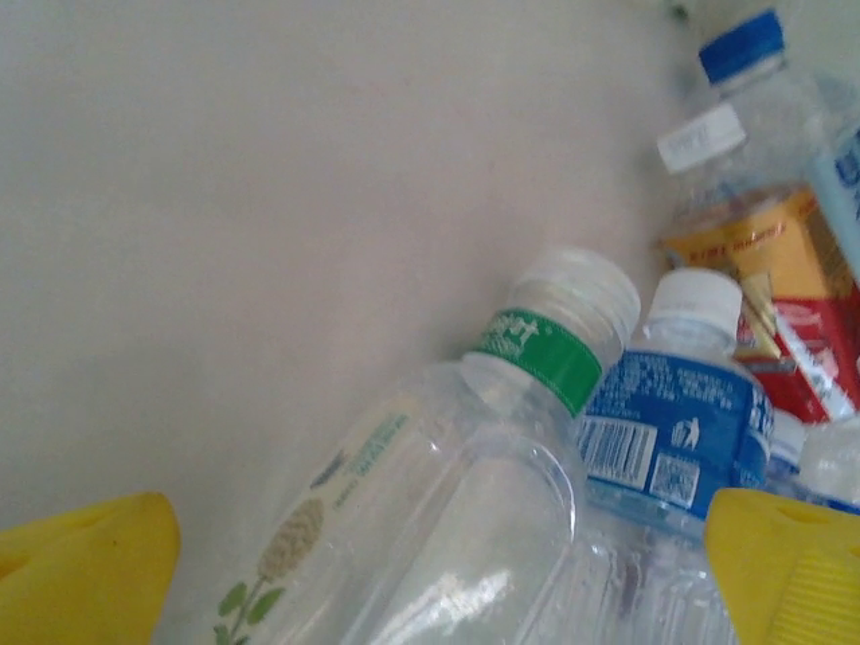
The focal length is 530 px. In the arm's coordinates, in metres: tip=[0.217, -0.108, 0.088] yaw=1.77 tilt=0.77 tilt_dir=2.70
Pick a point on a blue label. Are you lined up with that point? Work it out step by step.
Blue label: at (676, 429)
Where the gripper would land, going straight down: (369, 491)
Offset right in the picture ≈ 0.092 m
Offset up in the picture ≈ 0.011 m
Picture right, in the arm's axes = (cos(yaw), sin(yaw)) = (cos(1.77), sin(1.77)) = (-0.198, 0.980)
Picture up, in the arm's axes = (-sin(yaw), cos(yaw)) = (-0.980, -0.198)
Move = offset right * picture right + offset up * picture up = 0.092 * (-0.198, 0.980) + 0.011 * (-0.980, -0.198) = (-0.029, 0.088) m
Goal = tip + move = (0.217, -0.108) + (-0.029, 0.088) = (0.188, -0.020) m
Distance to move = sqrt((-0.029)^2 + 0.088^2) = 0.093 m
Lined up (within 0.02 m)? 0.093 >= 0.02, so no
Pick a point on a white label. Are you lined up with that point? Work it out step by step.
White label: at (712, 133)
Where the gripper would land, going straight down: (369, 491)
Offset right in the picture ≈ 0.150 m
Offset up in the picture ≈ 0.126 m
Picture right, in the arm's axes = (cos(yaw), sin(yaw)) = (cos(1.77), sin(1.77)) = (-0.198, 0.980)
Picture up, in the arm's axes = (-sin(yaw), cos(yaw)) = (-0.980, -0.198)
Move = offset right * picture right + offset up * picture up = 0.150 * (-0.198, 0.980) + 0.126 * (-0.980, -0.198) = (-0.153, 0.122) m
Goal = tip + move = (0.217, -0.108) + (-0.153, 0.122) = (0.064, 0.014) m
Distance to move = sqrt((-0.153)^2 + 0.122^2) = 0.196 m
Lined up (within 0.02 m)? 0.196 >= 0.02, so no
